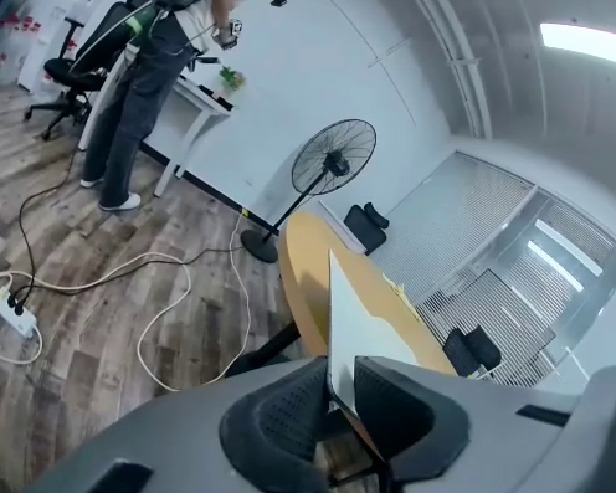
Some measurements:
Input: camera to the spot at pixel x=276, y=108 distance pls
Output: 1.54 metres
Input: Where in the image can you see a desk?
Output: x=303, y=258
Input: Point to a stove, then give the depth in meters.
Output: I can't find the stove in this picture.
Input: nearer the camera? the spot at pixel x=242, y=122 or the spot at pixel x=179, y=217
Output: the spot at pixel x=179, y=217
